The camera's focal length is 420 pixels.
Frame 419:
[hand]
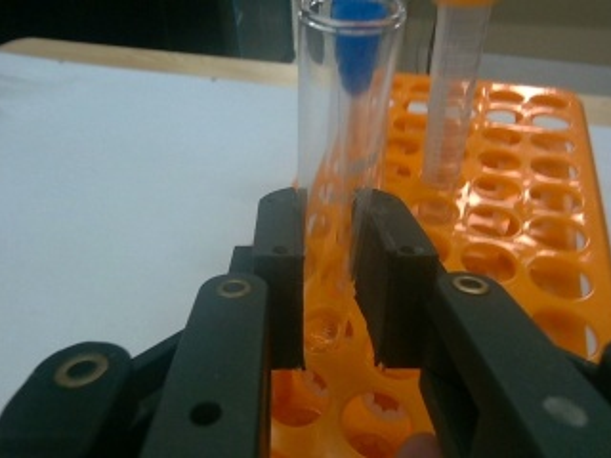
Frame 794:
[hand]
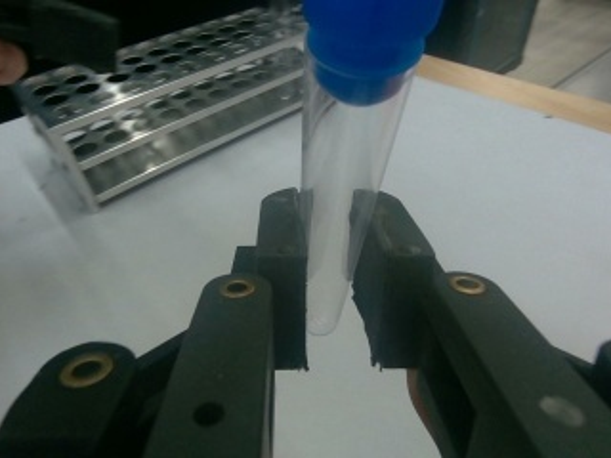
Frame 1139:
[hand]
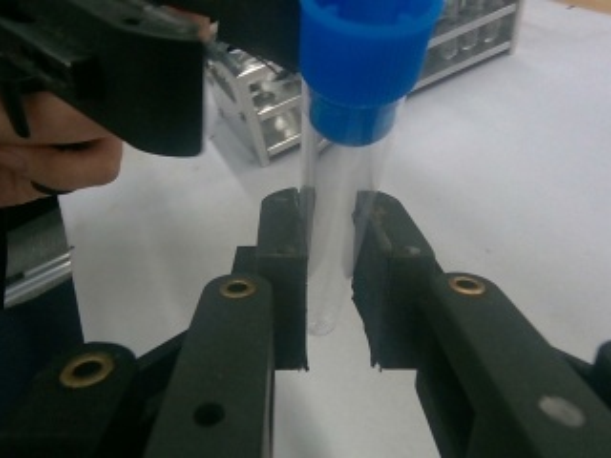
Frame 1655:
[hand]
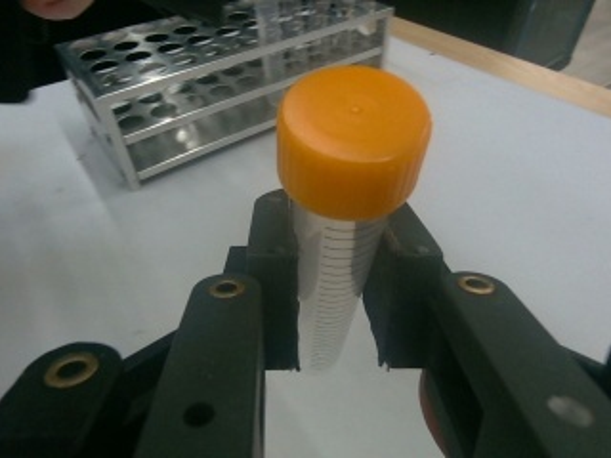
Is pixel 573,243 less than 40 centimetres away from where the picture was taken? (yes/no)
yes
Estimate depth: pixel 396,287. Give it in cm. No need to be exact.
Roughly 7 centimetres.
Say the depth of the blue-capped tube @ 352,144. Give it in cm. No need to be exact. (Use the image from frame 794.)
I'd say 5 centimetres.
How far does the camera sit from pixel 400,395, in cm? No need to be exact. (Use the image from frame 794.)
Approximately 20 centimetres.
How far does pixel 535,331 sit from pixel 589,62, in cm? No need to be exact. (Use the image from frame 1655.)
Approximately 250 centimetres.
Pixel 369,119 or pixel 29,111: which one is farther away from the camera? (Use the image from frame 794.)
Probably pixel 29,111.
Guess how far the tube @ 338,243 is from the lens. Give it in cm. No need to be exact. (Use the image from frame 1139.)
It's roughly 7 centimetres from the lens.
